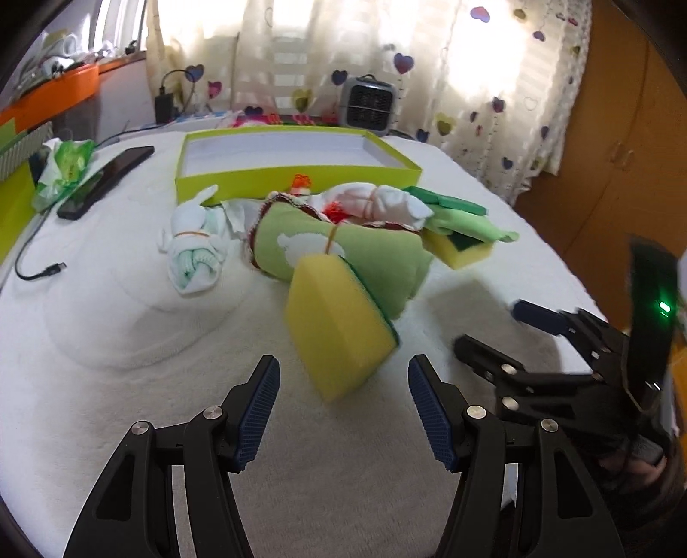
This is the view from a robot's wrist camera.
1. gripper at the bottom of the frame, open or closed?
Open, jaws apart
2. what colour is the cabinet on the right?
The cabinet is brown.
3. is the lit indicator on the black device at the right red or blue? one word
Green
4. Please report the distance between the lens and point x=414, y=253. In centimetres, please. A rough figure will do.
14 cm.
5. Which is nearer to us in this shot, the rolled green towel at x=348, y=253 or the empty lime-green box at x=292, y=159?
The rolled green towel.
